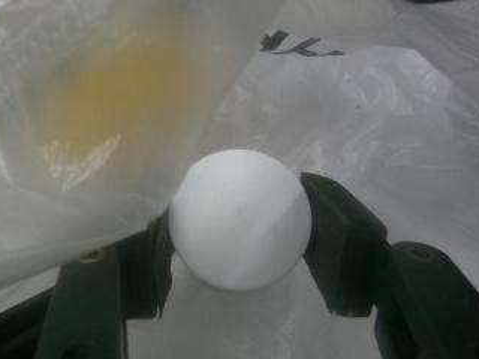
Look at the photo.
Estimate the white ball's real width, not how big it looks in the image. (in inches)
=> Roughly 1.3 inches.
